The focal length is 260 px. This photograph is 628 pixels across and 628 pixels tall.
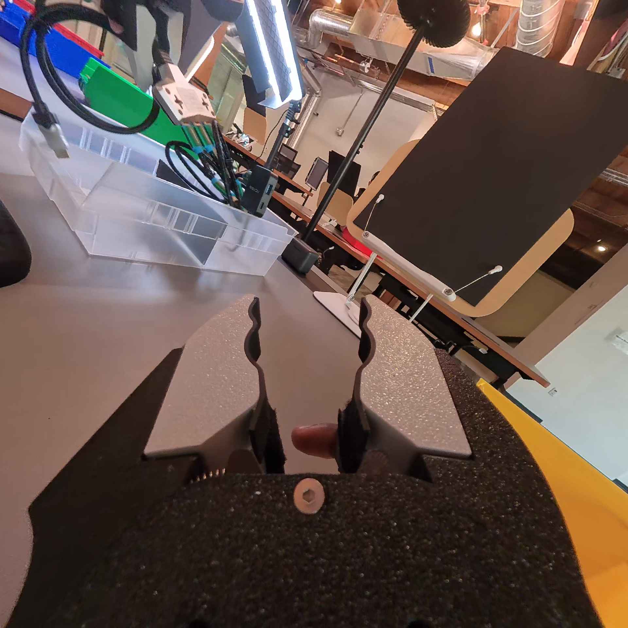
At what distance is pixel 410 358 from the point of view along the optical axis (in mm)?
88

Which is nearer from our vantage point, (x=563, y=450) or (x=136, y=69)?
(x=563, y=450)

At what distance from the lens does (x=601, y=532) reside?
0.886 ft

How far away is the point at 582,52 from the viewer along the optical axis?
163.2cm

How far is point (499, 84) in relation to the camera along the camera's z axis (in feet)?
1.64

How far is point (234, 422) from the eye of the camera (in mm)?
67

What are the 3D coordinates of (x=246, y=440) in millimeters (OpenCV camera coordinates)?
(-18, 34, 71)

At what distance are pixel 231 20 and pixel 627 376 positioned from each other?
512.7cm

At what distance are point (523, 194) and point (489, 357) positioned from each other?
52.45 inches

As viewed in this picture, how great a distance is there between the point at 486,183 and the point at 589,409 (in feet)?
15.49

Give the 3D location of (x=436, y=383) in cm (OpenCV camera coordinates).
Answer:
(3.7, 2.1, 7.9)

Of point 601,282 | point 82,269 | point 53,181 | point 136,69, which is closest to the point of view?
point 82,269

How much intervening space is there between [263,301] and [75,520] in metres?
0.37

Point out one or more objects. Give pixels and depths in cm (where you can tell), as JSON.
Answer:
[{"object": "clear plastic bin", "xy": [176, 217]}, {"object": "grey table", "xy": [102, 322], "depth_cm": 21.3}]

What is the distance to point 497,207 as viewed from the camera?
46.1 cm

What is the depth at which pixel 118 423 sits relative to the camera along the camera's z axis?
0.07 meters

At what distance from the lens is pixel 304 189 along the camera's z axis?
8.969ft

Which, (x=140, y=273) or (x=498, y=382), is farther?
(x=498, y=382)
